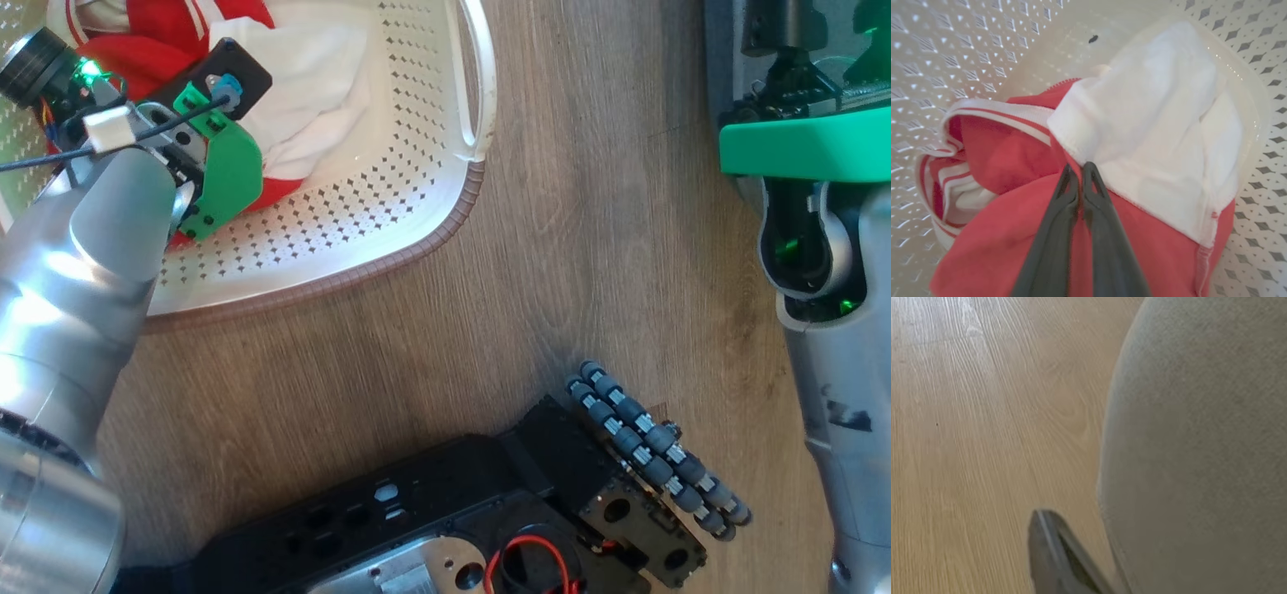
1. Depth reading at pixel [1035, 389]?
The photo places pixel [1035, 389] at a depth of 68.4 cm.
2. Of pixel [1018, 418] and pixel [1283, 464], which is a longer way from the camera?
Measured from the camera, the farther of pixel [1018, 418] and pixel [1283, 464] is pixel [1018, 418].
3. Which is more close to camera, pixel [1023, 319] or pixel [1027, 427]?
The nearer to the camera, of pixel [1023, 319] and pixel [1027, 427], is pixel [1027, 427].
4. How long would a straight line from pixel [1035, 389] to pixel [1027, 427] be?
Between pixel [1035, 389] and pixel [1027, 427], the distance is 7.5 cm.
